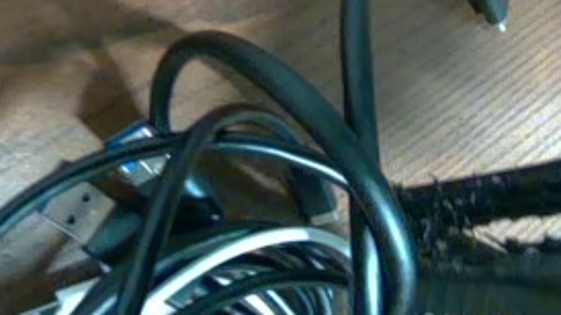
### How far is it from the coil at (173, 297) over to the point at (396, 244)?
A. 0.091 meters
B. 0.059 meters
B

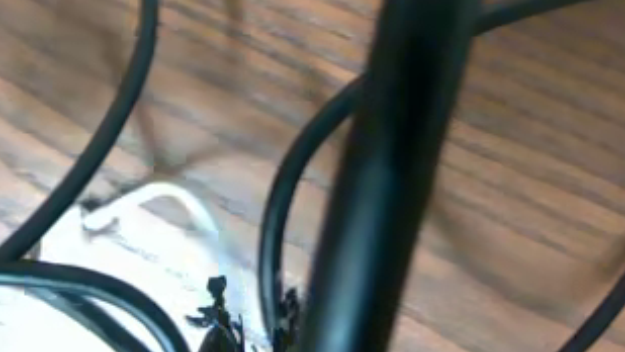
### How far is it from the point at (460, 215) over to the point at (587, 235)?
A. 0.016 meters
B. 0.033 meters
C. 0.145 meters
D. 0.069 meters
B

